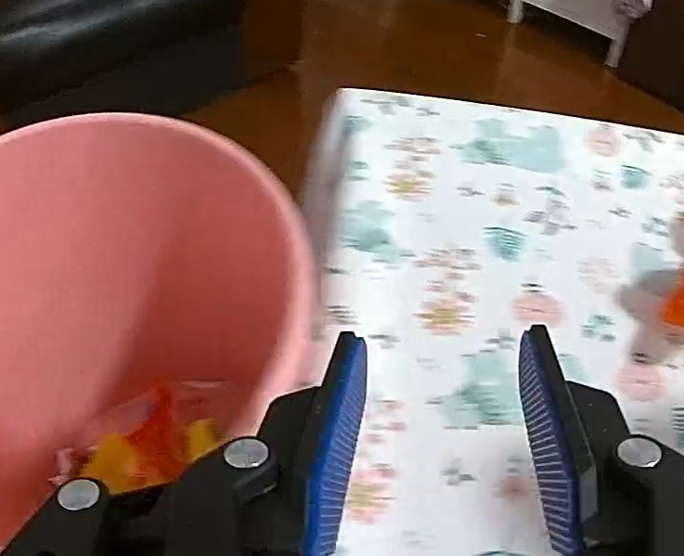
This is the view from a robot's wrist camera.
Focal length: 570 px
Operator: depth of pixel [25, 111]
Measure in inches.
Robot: 34.4 in
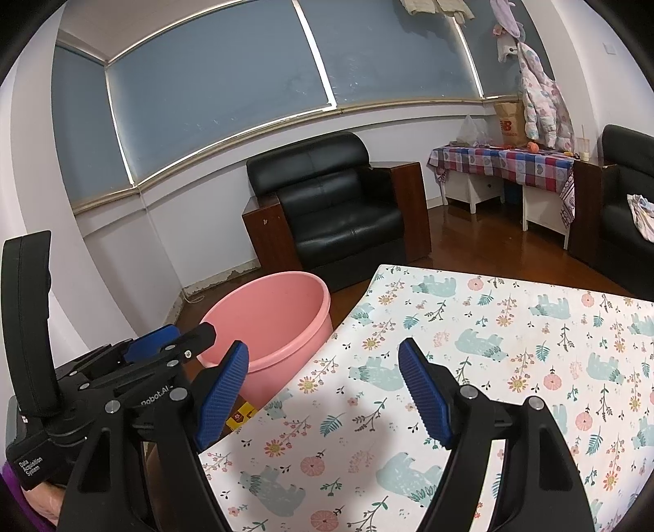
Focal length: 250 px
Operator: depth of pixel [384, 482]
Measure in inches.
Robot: 6.0 in
